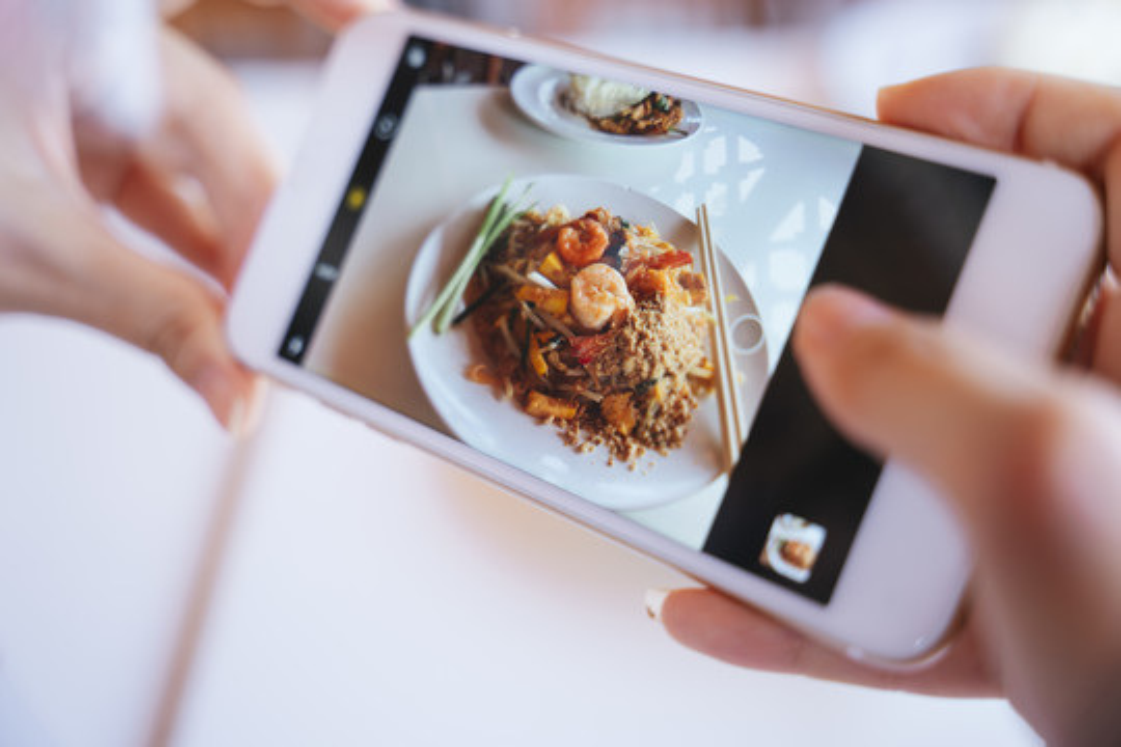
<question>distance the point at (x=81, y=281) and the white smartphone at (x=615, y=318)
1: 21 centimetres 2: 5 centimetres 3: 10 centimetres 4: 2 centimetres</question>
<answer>3</answer>
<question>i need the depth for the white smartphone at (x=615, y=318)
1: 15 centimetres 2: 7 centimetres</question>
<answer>1</answer>
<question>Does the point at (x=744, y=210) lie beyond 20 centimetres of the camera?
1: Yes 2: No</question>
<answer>2</answer>
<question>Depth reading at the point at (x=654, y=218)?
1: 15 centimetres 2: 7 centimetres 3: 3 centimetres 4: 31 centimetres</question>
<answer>1</answer>
